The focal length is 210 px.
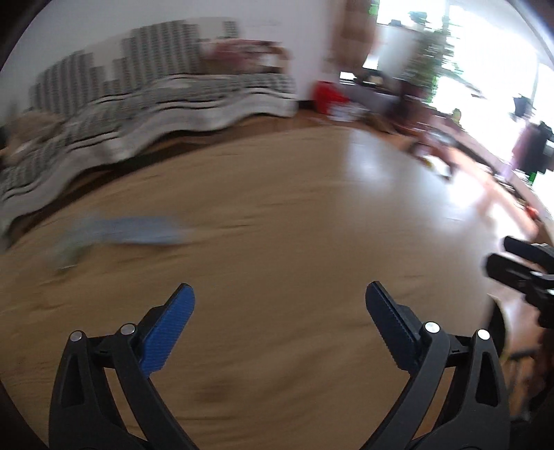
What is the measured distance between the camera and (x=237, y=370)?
0.458 ft

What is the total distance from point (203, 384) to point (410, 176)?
1.546 feet

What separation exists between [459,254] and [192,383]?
374 millimetres

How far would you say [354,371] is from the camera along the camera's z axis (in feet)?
0.461

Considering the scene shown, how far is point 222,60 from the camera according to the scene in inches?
35.37

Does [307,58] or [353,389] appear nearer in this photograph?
[353,389]

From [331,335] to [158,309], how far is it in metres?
0.145

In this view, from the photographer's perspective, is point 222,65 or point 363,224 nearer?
point 363,224

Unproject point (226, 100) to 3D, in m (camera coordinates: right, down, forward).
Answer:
(-0.217, -0.520, 0.768)

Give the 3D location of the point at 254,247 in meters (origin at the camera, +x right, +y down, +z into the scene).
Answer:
(-0.026, 0.025, 0.227)

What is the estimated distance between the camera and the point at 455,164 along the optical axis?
1.255 m

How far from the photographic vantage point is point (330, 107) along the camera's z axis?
1874 millimetres

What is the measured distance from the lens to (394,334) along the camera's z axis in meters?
0.071

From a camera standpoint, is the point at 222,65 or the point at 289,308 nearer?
the point at 289,308

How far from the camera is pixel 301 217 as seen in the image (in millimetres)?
263

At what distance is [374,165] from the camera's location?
0.377 meters

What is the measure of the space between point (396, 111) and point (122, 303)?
102.94 inches
